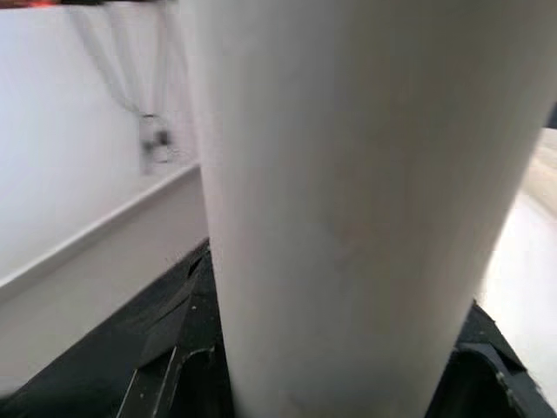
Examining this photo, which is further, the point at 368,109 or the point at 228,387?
the point at 228,387

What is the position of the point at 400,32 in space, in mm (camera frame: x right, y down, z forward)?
(13, -19, 38)

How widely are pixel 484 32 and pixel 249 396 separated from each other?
0.206ft

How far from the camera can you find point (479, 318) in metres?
0.067

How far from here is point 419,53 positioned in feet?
0.128

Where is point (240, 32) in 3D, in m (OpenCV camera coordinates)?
(-0.005, -0.021, 0.043)

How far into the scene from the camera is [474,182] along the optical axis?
1.85 inches

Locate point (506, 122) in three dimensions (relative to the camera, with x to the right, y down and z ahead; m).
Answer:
(0.028, -0.010, 0.044)

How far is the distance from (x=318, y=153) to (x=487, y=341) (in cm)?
4.8

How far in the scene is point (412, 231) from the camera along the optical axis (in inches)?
1.94

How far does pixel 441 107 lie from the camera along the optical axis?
4.2 cm

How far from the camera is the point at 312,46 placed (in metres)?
0.041

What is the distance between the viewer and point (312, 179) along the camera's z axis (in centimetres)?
4.8

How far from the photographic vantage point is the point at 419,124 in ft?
0.140

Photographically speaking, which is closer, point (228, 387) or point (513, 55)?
point (513, 55)

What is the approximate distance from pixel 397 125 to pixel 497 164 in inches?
0.62

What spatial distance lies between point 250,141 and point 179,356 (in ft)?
0.120

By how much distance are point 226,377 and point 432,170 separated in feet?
0.159

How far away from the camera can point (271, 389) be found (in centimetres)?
5.8
